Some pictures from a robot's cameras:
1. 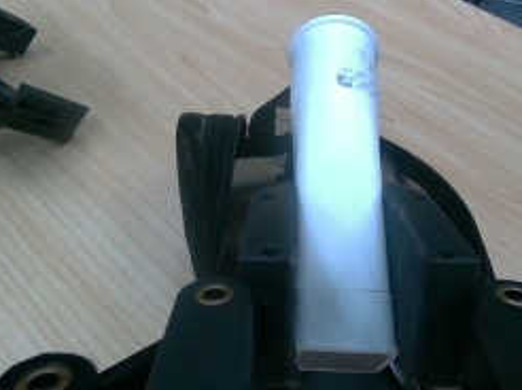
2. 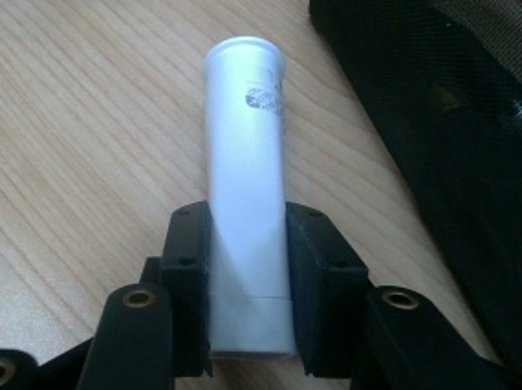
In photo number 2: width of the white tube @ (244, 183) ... 1.8 centimeters
